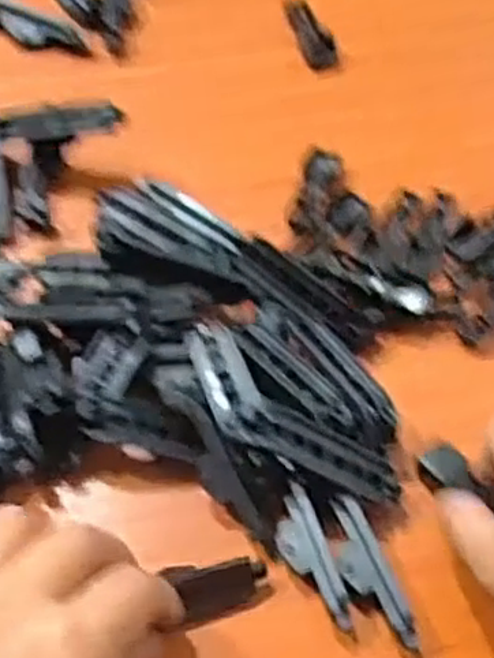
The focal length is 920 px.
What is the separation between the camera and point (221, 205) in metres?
0.449

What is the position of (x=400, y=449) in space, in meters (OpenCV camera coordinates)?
(0.064, 0.050, 0.374)

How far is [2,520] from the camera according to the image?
0.300m

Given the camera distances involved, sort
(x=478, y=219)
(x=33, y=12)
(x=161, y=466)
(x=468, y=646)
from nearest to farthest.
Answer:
(x=468, y=646) < (x=161, y=466) < (x=478, y=219) < (x=33, y=12)

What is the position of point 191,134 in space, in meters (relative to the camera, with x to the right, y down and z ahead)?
(-0.028, -0.099, 0.481)

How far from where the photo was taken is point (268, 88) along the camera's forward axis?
1.666 feet

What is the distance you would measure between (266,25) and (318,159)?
4.38 inches

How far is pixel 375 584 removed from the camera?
0.335m

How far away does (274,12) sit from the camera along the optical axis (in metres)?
0.540

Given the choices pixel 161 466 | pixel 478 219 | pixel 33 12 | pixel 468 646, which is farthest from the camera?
pixel 33 12

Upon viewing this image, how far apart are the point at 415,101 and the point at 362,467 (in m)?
0.237

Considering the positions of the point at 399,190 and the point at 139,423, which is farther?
the point at 399,190

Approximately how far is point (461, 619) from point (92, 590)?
0.483ft

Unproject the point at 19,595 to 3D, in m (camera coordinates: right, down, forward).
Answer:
(-0.069, 0.081, 0.273)

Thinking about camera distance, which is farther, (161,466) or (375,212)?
(375,212)

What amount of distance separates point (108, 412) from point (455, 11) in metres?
0.347

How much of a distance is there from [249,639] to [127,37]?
0.338 meters

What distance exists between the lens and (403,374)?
39.9 cm

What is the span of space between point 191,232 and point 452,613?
0.200 metres

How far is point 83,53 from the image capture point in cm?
51.6

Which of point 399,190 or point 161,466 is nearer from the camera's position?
point 161,466

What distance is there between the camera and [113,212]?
43.1 cm

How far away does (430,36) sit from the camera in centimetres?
54.3
